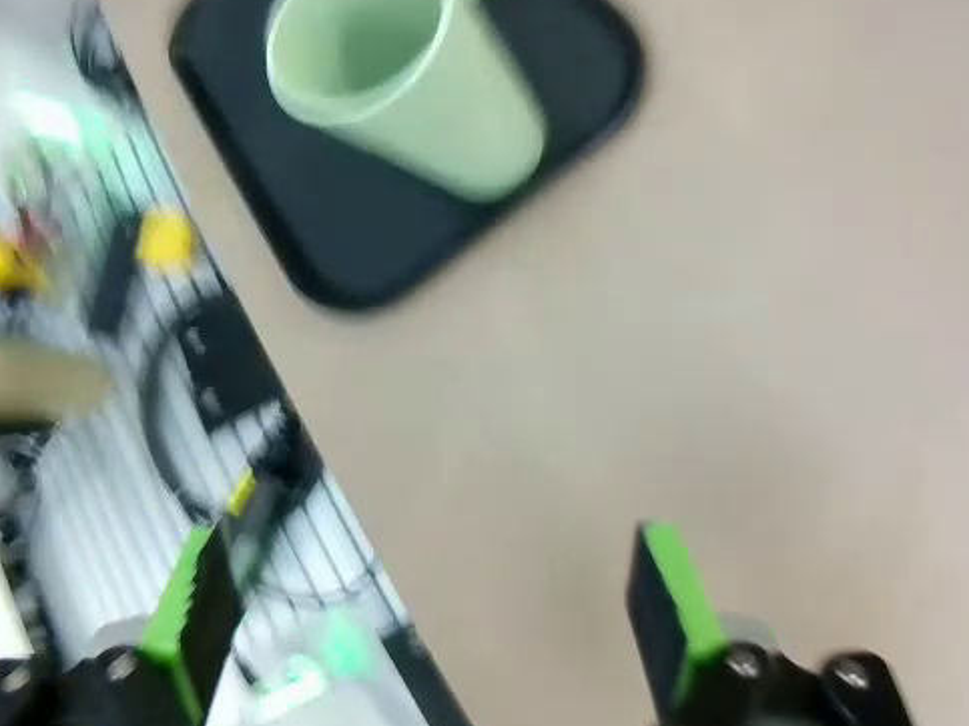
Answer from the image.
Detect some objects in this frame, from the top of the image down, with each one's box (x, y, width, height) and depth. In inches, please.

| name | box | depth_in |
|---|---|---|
| white wire rack | [30, 116, 375, 542] | 28.3 |
| yellow plastic object | [136, 209, 61, 62] | 27.3 |
| yellow plastic object | [227, 469, 30, 48] | 23.4 |

